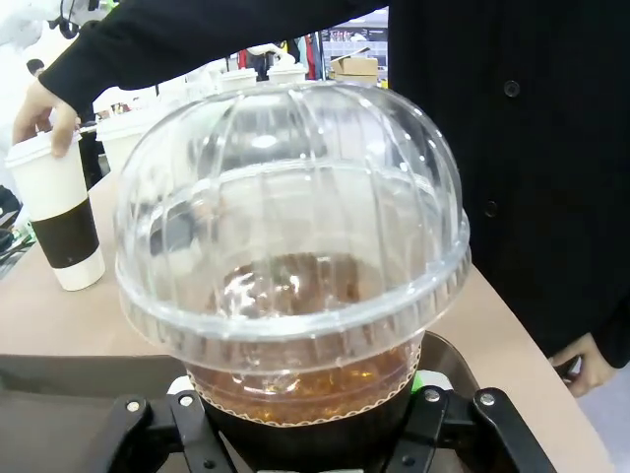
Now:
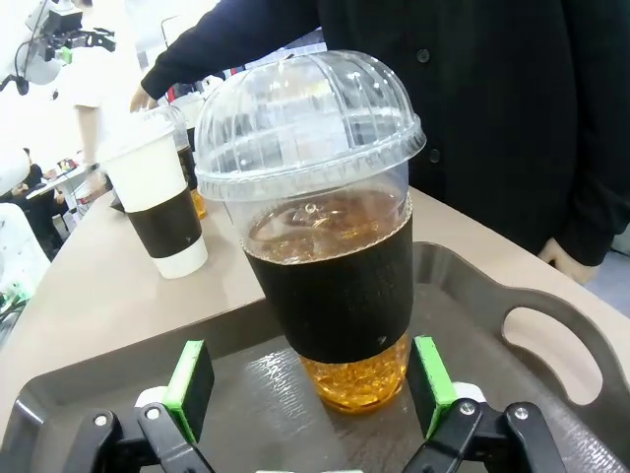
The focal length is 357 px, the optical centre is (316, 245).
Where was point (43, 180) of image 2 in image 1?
[97, 118]
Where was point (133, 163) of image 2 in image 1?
[128, 150]
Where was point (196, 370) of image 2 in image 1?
on the gripper
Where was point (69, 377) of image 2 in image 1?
[19, 366]
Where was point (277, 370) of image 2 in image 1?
hidden
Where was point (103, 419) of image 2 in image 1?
on the gripper
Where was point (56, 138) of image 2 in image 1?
hidden
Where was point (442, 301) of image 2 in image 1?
hidden
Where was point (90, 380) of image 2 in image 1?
[36, 376]
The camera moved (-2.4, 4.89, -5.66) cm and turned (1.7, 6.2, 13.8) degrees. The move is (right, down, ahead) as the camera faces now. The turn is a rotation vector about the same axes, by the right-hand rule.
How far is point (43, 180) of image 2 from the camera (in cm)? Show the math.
Same point in image 1: (97, 118)
Lens distortion: too large to triangulate
Depth by eye: about 206.1 cm
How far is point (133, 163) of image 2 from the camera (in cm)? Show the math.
Same point in image 1: (128, 150)
Lens distortion: too large to triangulate
Depth by eye: about 30.3 cm
